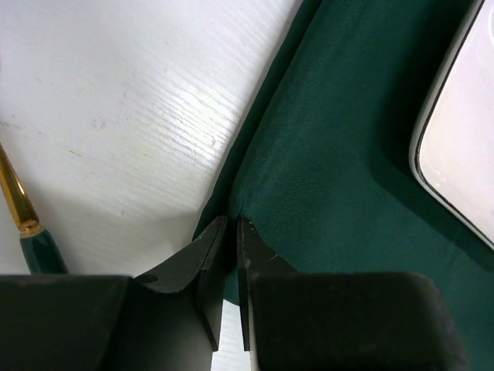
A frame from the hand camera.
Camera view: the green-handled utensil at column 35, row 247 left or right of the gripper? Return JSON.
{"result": "left"}
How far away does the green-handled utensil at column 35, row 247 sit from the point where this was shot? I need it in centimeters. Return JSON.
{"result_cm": 11.4}
